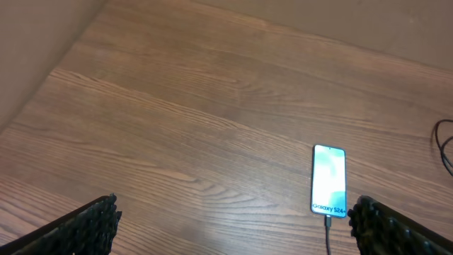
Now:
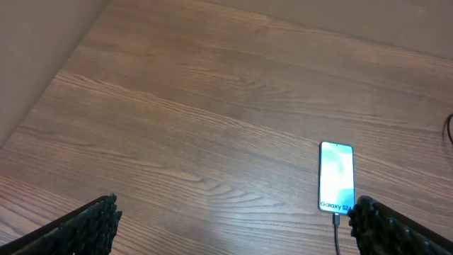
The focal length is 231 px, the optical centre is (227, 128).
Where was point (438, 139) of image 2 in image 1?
[427, 144]
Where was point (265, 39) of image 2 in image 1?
[261, 43]
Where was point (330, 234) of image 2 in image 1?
[322, 236]
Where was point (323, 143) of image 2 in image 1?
[317, 146]
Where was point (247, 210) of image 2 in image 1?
[241, 211]
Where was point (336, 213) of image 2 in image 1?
[328, 215]
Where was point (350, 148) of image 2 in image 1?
[342, 151]
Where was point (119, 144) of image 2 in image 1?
[114, 142]
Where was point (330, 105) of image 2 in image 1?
[324, 109]
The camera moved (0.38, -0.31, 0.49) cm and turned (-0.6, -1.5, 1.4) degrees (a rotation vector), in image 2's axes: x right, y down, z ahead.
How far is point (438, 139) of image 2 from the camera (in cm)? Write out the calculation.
Same point in image 1: (427, 144)
Lens distortion: small
Corrected for the turn = (427, 144) rotated by (0.6, 1.5, -1.4) degrees = (438, 137)
Shift in y = 137 - 139 = -2 px, too small to triangulate
Depth by eye: about 56.5 cm
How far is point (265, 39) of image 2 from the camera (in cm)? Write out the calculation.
Same point in image 1: (261, 43)
Lens distortion: small
Corrected for the turn = (261, 43) rotated by (0.6, 1.5, -1.4) degrees = (265, 39)
Shift in x = 265 - 265 = 0 px, too small to triangulate
Depth by eye: about 67.6 cm
